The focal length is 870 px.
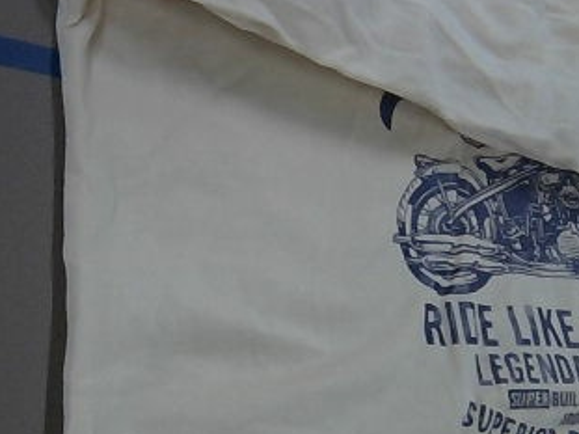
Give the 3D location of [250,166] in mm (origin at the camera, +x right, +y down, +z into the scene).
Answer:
(-14, -18, 309)

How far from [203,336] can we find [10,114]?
0.309 ft

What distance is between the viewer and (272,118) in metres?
0.321

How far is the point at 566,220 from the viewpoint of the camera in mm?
383

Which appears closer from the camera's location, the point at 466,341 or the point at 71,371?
the point at 71,371

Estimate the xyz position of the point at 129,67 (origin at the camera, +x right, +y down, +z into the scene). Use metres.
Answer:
(-0.055, -0.051, 0.297)

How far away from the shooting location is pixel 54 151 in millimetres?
275

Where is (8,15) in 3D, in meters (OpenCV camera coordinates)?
(-0.091, -0.065, 0.280)

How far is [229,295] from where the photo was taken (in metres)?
0.289

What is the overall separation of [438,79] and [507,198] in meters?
0.058

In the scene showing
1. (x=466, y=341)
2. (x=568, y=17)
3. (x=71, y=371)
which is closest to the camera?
(x=71, y=371)

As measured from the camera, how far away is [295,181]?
0.317 meters

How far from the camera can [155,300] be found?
27.5 centimetres

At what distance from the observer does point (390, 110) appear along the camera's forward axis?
35.1 centimetres

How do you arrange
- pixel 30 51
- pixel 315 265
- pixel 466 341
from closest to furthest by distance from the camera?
1. pixel 30 51
2. pixel 315 265
3. pixel 466 341

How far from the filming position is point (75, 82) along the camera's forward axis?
0.284 metres

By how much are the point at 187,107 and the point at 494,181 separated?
0.138 metres

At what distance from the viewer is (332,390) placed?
298 mm

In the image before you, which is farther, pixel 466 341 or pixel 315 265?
pixel 466 341

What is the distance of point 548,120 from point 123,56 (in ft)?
0.605

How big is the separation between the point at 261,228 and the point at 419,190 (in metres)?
0.075

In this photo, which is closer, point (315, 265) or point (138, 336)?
point (138, 336)

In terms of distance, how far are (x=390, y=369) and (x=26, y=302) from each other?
0.132 m
